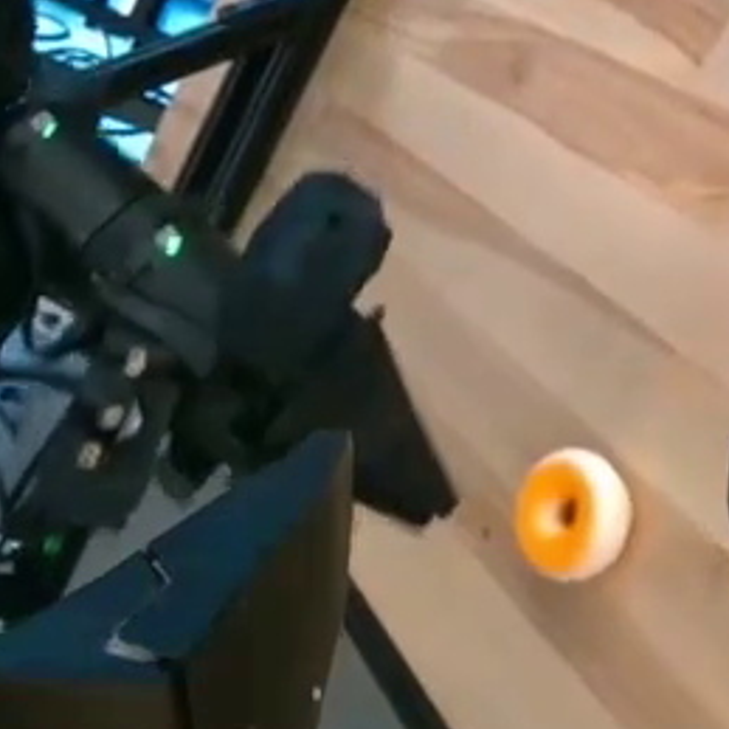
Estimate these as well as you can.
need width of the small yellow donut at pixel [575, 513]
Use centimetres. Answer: 5
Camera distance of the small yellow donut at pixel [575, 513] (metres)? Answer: 0.35
